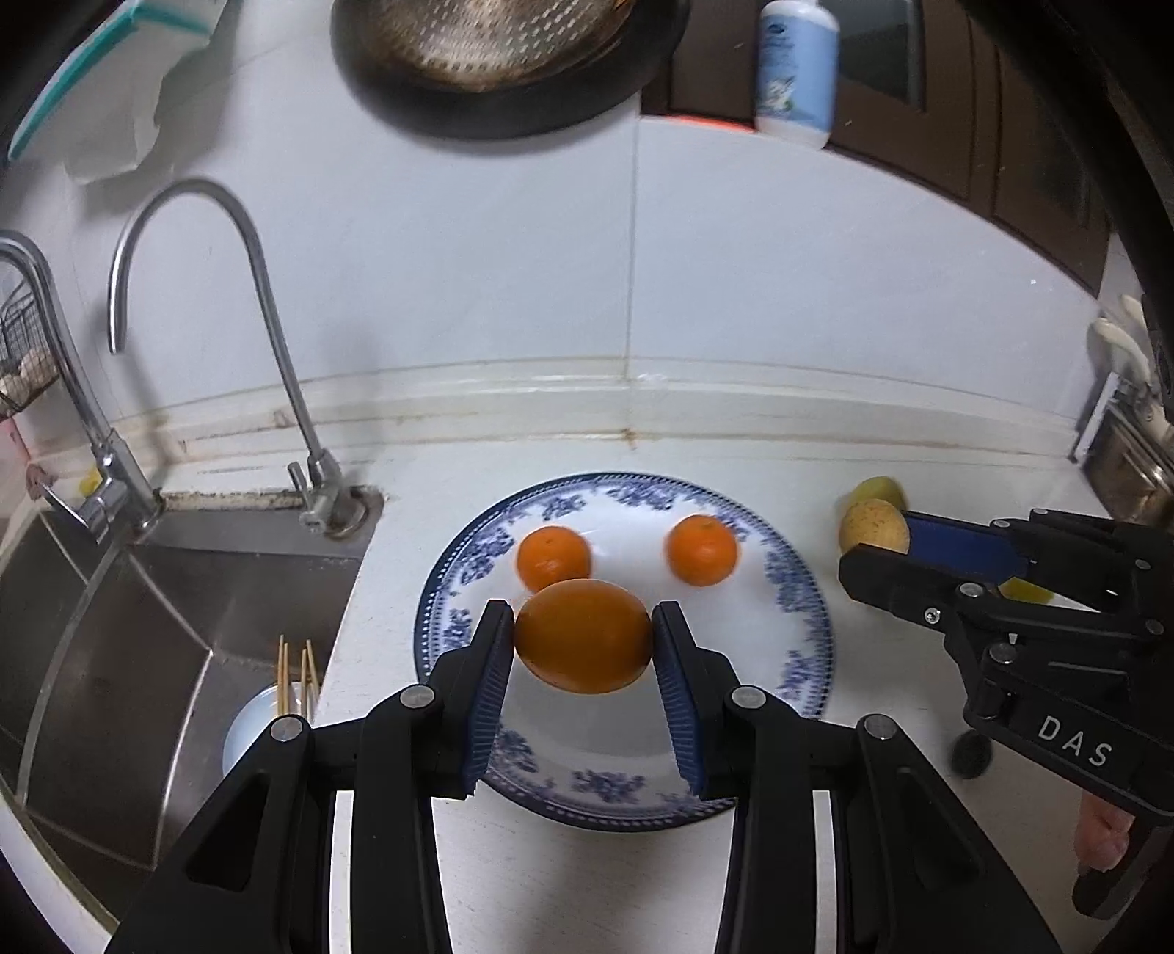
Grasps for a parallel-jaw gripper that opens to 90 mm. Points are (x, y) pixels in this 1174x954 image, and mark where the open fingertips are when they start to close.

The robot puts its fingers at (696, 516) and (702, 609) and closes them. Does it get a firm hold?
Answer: Yes

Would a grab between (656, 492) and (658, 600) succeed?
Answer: No

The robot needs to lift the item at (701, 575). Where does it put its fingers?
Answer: [[647, 547], [751, 570]]

